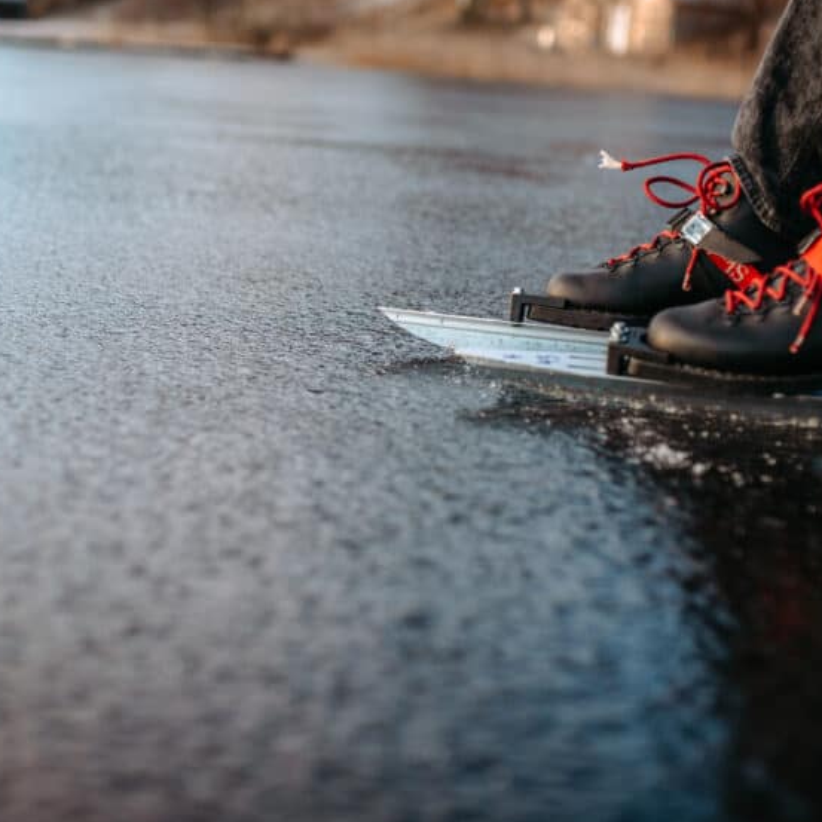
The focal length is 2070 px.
what is distance of the black leather boot at pixel (677,251) to the camera

1.93 m

Along the viewing direction, how far away is pixel (195,712)?

1.66 m

Now find how far pixel (518,684) is from the black leather boot at pixel (677,251).

0.47 m

I'd like the distance from the camera to pixel (256,696).

1.67 m

